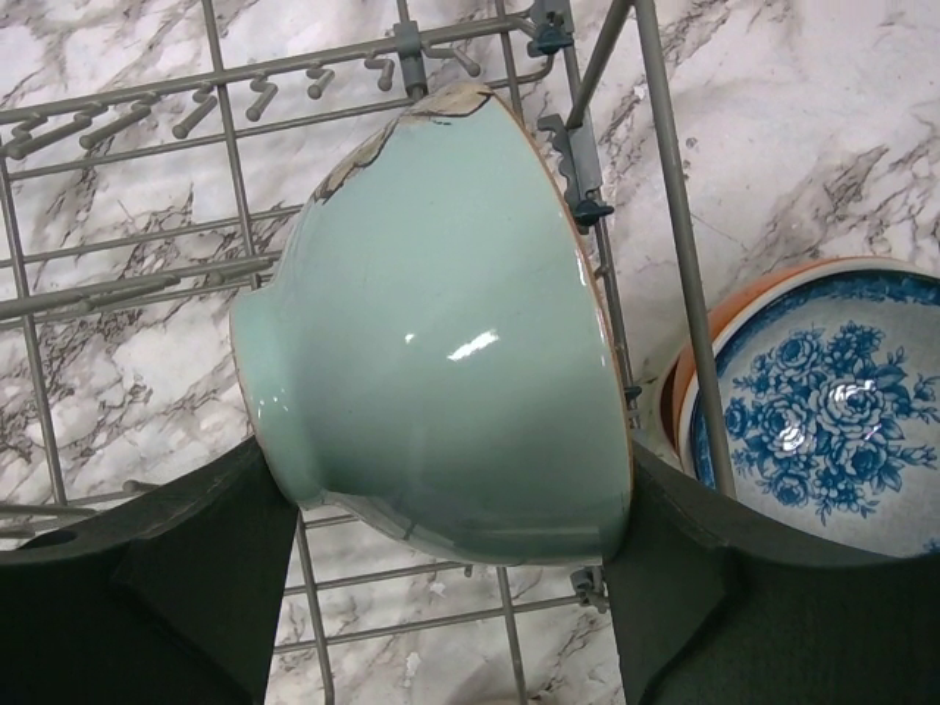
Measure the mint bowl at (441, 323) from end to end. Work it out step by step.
Physical size ≈ 8.8 cm
Endpoints: (357, 148), (490, 563)
Apparent size = √((490 - 357)² + (563 - 148)²) = 436 px
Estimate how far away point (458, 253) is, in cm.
9.5
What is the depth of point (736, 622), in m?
0.065
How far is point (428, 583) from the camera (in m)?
0.298
